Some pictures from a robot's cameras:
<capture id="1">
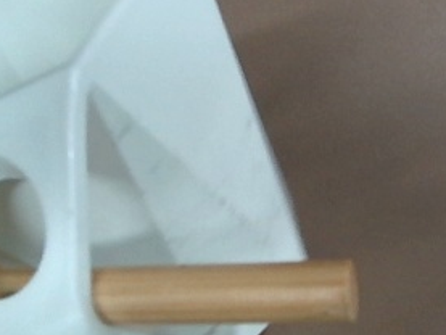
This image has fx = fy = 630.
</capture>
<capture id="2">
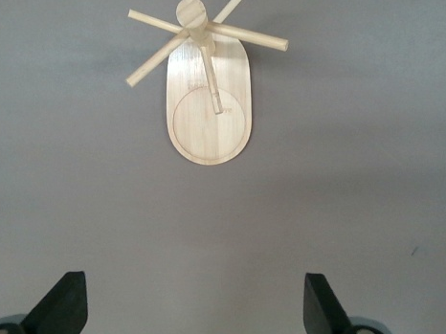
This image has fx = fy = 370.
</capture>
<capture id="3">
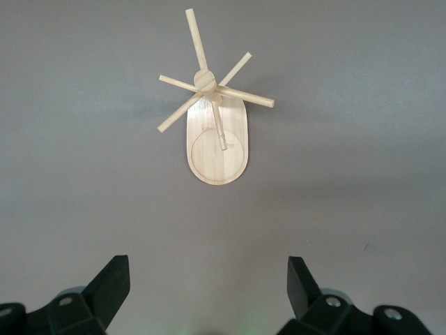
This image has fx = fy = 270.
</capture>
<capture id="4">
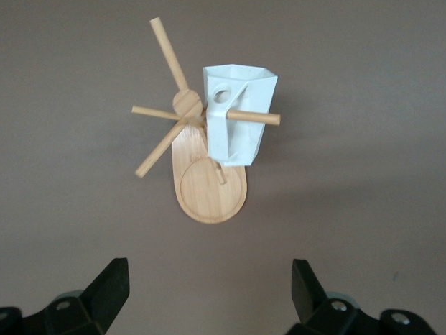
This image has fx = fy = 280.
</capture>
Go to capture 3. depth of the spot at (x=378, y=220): 64.3 centimeters
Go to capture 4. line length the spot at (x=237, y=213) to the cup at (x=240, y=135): 28.9 centimeters
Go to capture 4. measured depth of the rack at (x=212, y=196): 53.8 centimeters
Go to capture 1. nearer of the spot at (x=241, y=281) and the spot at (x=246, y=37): the spot at (x=241, y=281)
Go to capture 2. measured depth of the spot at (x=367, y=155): 62.5 centimeters
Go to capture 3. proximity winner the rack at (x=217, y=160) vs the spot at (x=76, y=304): the spot at (x=76, y=304)
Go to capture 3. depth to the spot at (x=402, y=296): 67.5 centimeters
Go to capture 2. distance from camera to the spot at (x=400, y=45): 58.7 centimeters
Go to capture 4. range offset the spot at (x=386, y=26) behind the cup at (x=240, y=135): 23.6 centimeters
